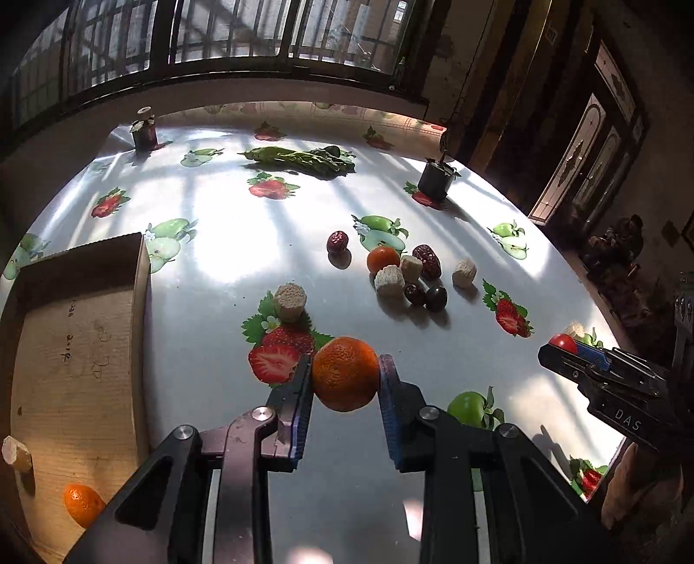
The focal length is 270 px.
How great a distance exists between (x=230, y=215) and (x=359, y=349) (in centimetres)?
26.0

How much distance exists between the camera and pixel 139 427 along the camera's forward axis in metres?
0.114

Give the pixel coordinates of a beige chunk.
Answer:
(17, 453)

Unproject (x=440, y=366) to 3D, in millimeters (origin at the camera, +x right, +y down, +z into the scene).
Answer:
(84, 66, 219)

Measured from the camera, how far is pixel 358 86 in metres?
0.972

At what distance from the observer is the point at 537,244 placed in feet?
1.242

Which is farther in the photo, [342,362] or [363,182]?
[363,182]

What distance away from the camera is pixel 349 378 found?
0.099 metres

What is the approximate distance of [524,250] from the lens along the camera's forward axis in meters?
0.385

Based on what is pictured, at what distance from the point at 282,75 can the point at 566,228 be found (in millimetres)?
3616

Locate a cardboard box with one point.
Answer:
(86, 347)

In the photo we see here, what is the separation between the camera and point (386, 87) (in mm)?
1004

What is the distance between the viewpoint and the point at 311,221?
31.3cm

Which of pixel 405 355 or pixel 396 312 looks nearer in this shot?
pixel 405 355

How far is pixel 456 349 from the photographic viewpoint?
0.774 ft

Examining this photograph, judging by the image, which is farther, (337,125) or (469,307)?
(337,125)

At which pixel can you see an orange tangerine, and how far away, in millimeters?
(345, 373), 100 millimeters

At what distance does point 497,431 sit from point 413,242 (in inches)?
11.49

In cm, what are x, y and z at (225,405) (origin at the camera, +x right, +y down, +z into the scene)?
(-8.3, 7.8, 16.0)

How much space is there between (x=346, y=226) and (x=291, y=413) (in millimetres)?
269
